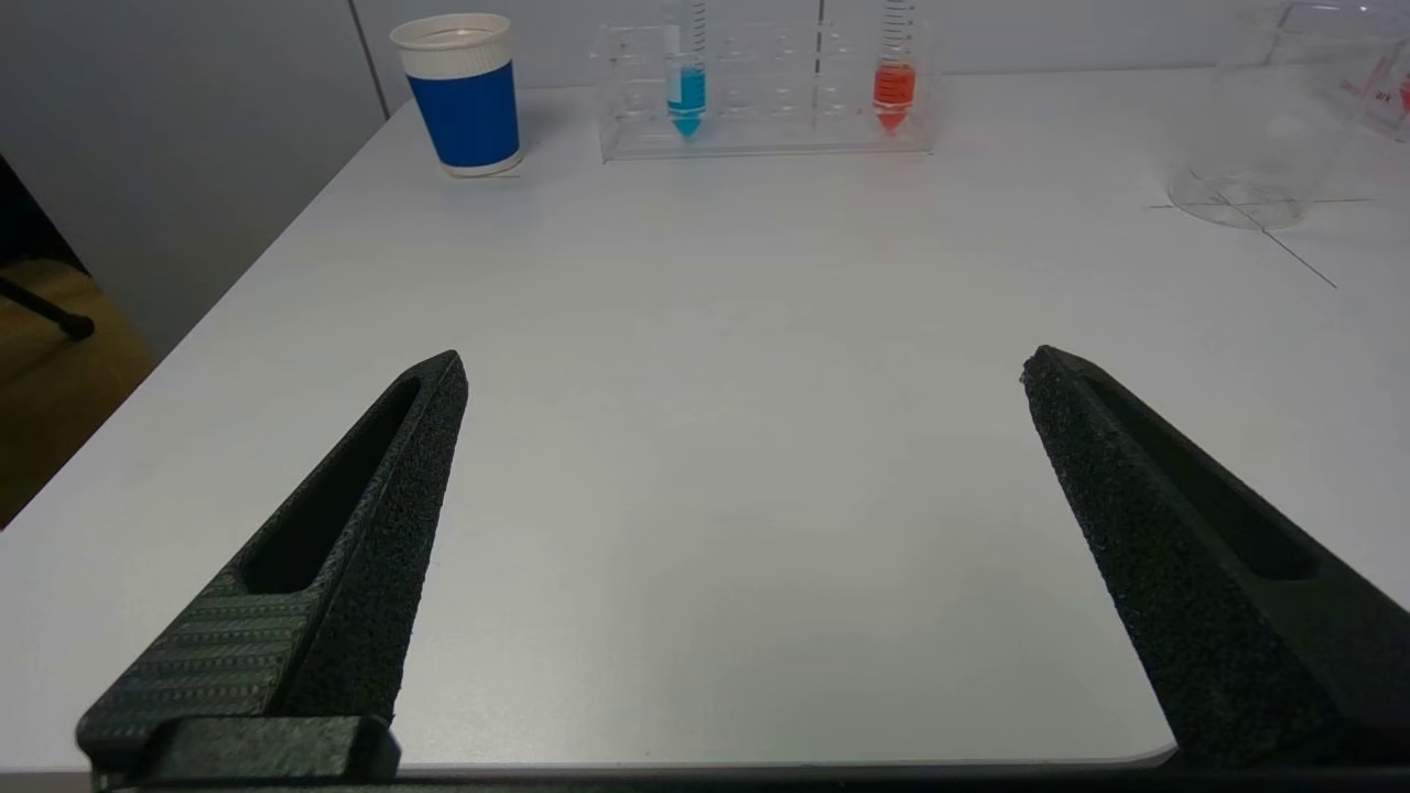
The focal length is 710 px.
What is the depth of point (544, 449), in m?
0.308
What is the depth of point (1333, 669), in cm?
6.4
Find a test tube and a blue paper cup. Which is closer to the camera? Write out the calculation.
Test tube: at (678, 95), depth ≈ 51.3 cm
Blue paper cup: at (457, 53), depth ≈ 45.4 cm
Comparison: 45.4 < 51.3
Closer to the camera: blue paper cup
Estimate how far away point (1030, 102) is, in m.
0.588
